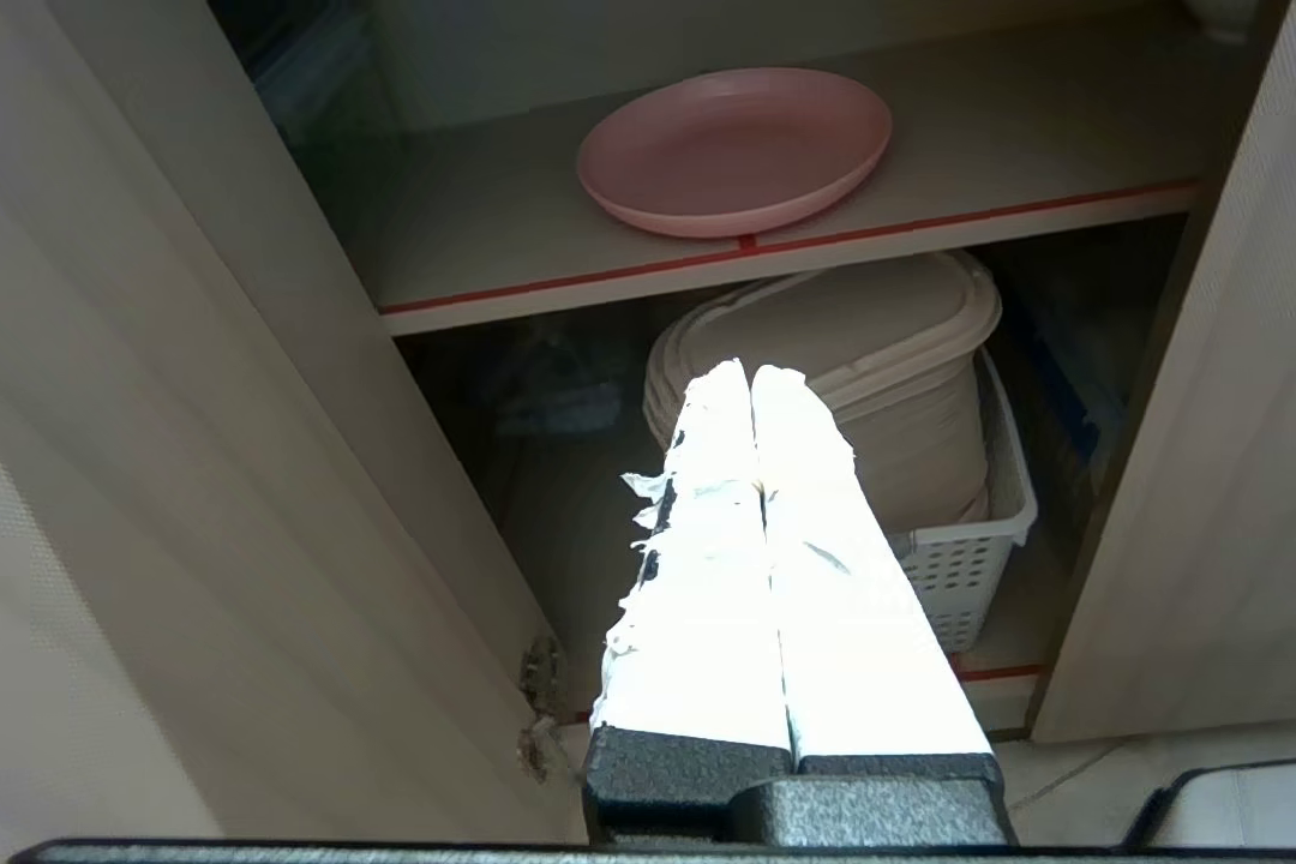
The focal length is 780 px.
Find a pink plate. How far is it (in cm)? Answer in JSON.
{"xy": [738, 148], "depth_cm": 52.5}
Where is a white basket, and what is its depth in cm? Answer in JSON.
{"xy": [952, 556], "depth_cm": 58.2}
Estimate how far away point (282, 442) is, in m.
0.35
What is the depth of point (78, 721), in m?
0.24
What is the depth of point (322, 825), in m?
0.35
